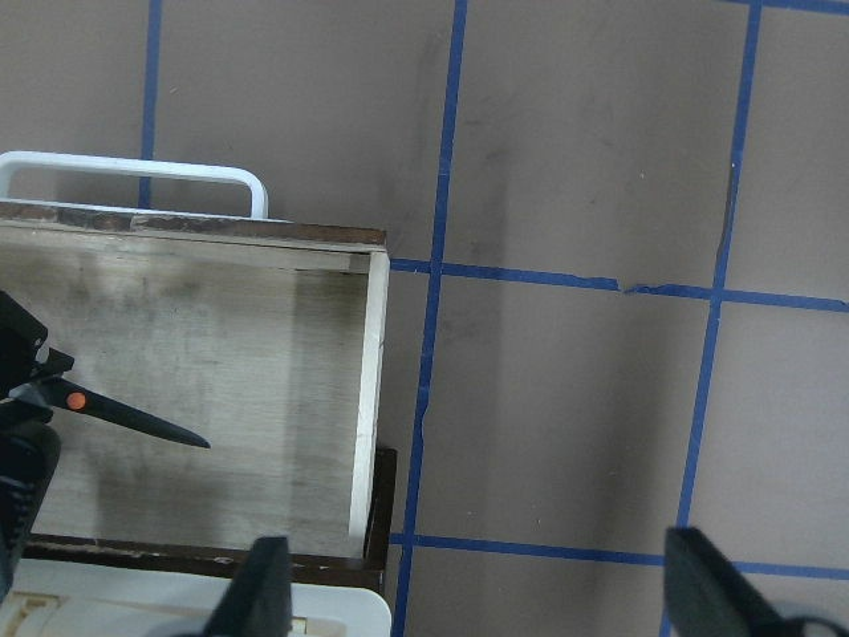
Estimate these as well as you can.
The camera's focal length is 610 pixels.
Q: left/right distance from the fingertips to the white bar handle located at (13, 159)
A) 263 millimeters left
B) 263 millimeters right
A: A
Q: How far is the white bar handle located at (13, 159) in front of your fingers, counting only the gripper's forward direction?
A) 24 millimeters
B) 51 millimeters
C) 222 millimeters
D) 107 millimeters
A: C
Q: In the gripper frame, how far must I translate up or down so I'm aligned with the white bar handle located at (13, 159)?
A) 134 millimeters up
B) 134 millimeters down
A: A
